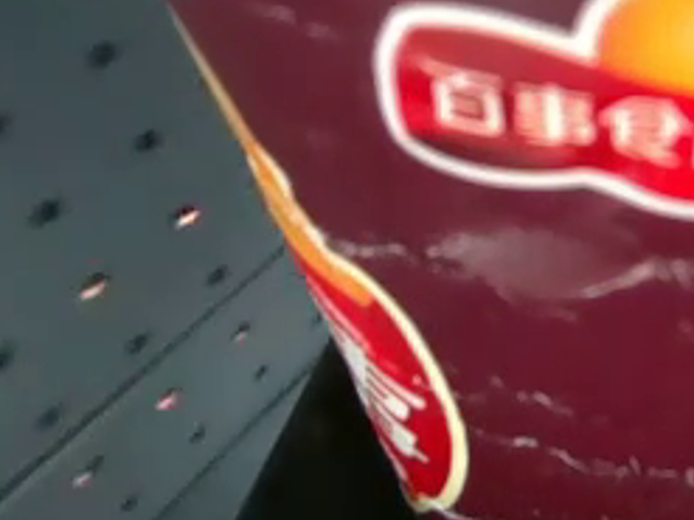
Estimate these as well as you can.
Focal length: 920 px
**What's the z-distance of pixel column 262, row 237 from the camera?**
The depth is 25.1 centimetres.

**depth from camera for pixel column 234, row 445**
Looks like 28.9 centimetres.

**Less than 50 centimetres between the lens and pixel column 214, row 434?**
Yep.

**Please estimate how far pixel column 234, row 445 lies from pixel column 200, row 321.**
Roughly 5.5 centimetres.

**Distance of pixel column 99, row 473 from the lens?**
Roughly 25.2 centimetres from the viewpoint.

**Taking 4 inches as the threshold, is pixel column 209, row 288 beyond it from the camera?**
Yep.

